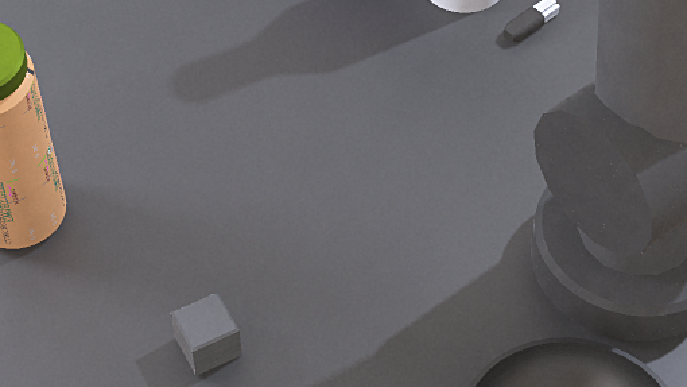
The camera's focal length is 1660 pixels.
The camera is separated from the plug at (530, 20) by 111.1 cm.
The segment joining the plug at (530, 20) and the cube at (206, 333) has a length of 32.5 cm.
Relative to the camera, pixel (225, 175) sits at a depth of 105.2 cm.
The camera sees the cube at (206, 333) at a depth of 94.9 cm.
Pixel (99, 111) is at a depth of 108.4 cm.
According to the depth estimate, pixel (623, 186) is 87.3 cm from the camera.
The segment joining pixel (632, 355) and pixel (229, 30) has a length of 35.4 cm.
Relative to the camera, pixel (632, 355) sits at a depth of 97.2 cm.
